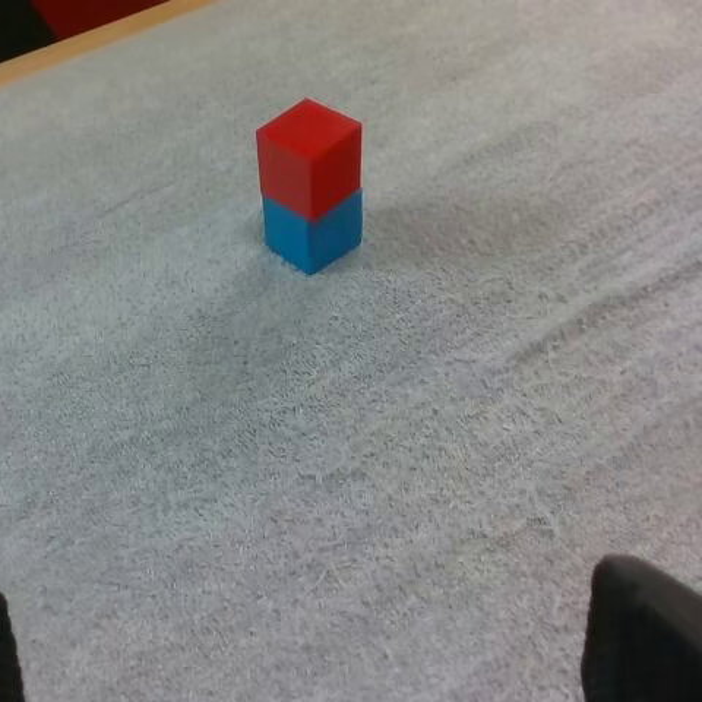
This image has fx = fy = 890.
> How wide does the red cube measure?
5 centimeters
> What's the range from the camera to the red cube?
44 centimeters
